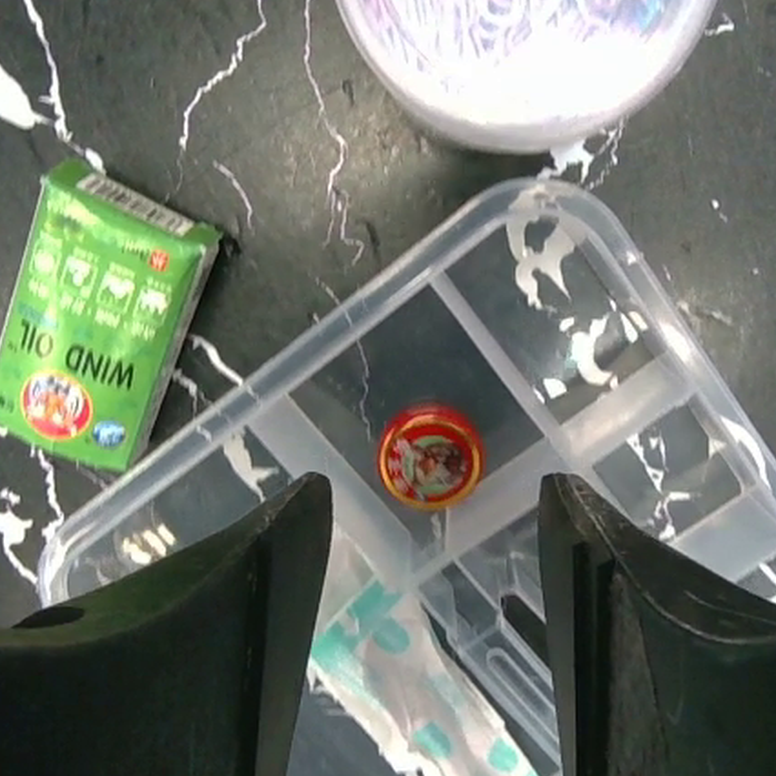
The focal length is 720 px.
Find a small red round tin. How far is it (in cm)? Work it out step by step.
Position in the image: (430, 456)
Edges: (377, 458), (483, 458)
Size in the image = 483 − 377 = 106 px
True size ≈ 2.6 cm
Distance from the camera = focal length × true size ÷ size in the image = 720 × 2.6 ÷ 106 = 17.7 cm
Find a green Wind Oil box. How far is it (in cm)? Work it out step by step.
Position in the image: (99, 317)
Edges: (44, 450), (138, 193)
Size in the image = √((138 − 44)² + (450 − 193)²) = 274 px
True size ≈ 6.0 cm
Distance from the camera = focal length × true size ÷ size in the image = 720 × 6.0 ÷ 274 = 15.8 cm
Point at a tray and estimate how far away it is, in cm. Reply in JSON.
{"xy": [654, 390], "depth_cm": 18.0}
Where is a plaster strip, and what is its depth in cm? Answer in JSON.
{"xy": [418, 700], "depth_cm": 20.2}
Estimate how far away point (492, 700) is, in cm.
20.5
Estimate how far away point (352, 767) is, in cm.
21.1
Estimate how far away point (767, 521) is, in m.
0.192
